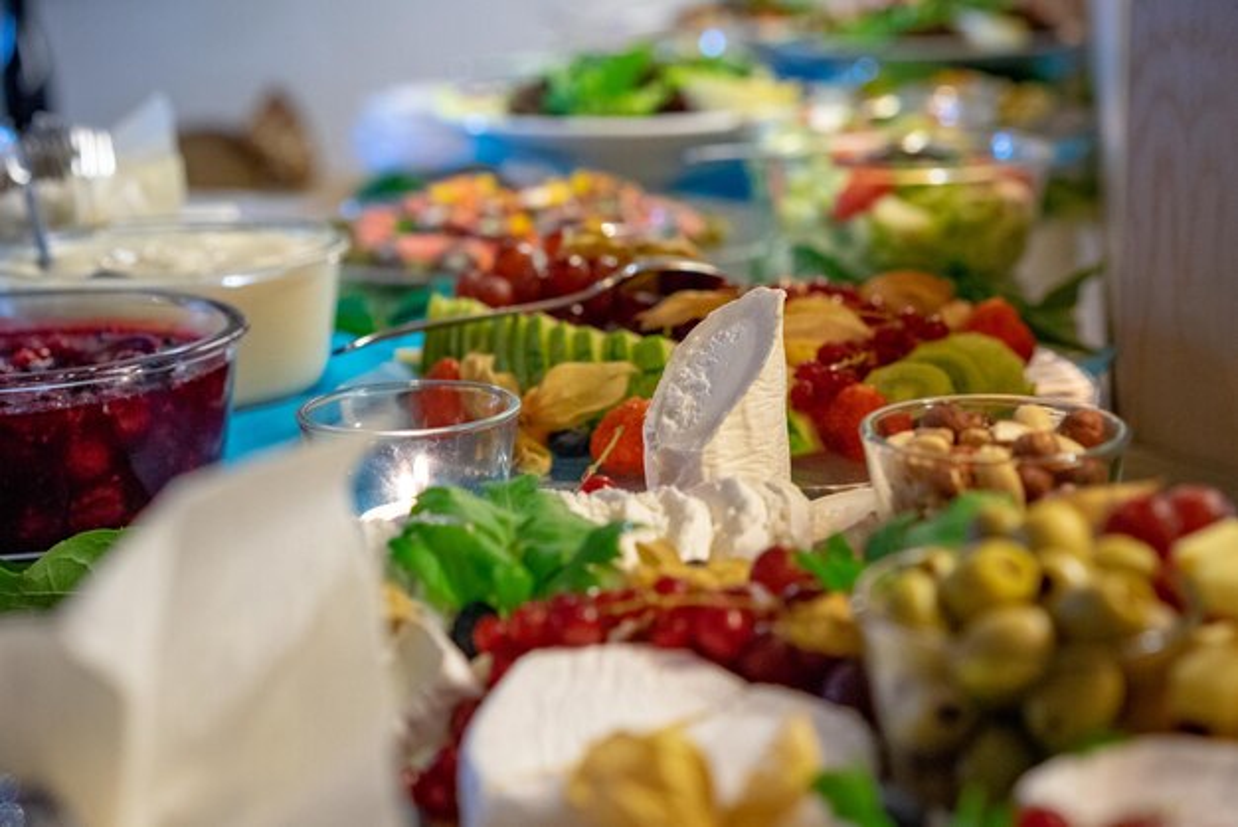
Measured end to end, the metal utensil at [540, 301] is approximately 8.0in.
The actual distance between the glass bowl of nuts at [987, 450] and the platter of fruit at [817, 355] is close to 12.2in.
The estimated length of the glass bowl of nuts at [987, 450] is 3.7in.
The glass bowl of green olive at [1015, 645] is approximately 3.6in in width.
